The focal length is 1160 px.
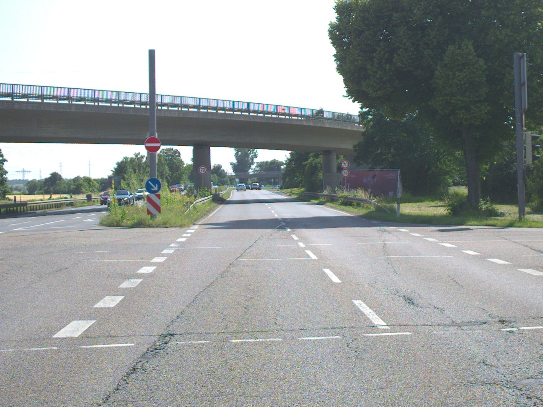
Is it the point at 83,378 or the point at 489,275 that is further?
the point at 489,275

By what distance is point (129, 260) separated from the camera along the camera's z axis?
2359cm

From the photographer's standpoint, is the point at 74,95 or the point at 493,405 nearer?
the point at 493,405

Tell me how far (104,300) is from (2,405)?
736 centimetres

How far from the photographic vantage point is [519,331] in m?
12.2

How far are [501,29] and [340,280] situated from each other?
33.9 metres

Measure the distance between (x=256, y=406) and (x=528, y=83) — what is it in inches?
1425

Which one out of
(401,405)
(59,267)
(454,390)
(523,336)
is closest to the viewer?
(401,405)

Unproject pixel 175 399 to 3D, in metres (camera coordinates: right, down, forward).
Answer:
(-0.68, 1.39, 8.29)

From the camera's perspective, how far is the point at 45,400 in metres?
8.20

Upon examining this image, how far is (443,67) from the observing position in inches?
2017

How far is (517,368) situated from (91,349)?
385 cm

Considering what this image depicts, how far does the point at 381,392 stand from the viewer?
28.4 ft

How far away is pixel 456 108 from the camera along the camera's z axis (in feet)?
166

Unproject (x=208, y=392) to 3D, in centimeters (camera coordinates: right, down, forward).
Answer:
(-46, 138, 851)

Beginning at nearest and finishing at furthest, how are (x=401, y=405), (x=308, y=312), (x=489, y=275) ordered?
(x=401, y=405), (x=308, y=312), (x=489, y=275)

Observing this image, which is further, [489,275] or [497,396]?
[489,275]

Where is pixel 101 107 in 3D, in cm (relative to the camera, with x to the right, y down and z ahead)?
(-1106, -624, 7579)

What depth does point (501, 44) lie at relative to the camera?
52.0 meters

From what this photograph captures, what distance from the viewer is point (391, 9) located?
51995mm

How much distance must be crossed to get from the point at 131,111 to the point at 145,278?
60150 mm

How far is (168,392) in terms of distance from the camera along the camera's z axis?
28.0 feet

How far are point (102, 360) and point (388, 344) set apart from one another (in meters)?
2.81
